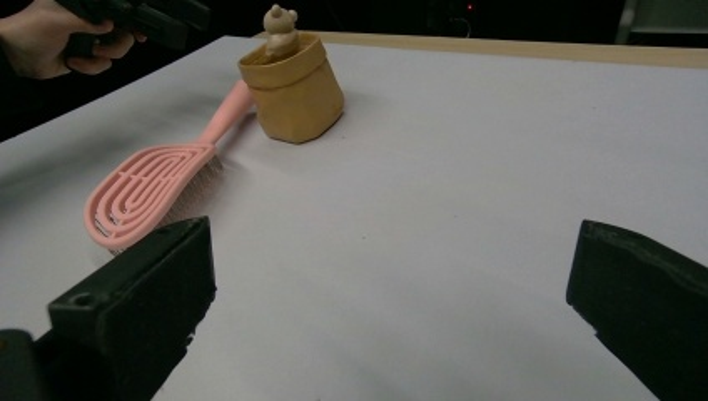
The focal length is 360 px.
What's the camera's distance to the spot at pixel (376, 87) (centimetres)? Roughly 39.6 centimetres.
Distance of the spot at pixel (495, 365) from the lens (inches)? That's 6.4 inches.
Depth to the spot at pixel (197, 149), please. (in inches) It's roughly 11.9 inches from the lens.
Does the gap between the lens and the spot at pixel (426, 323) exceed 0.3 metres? nope
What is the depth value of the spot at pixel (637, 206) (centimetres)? The camera is 21.2 centimetres from the spot at pixel (637, 206).
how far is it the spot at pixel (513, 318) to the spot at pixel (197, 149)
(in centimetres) Around 26.3 centimetres.
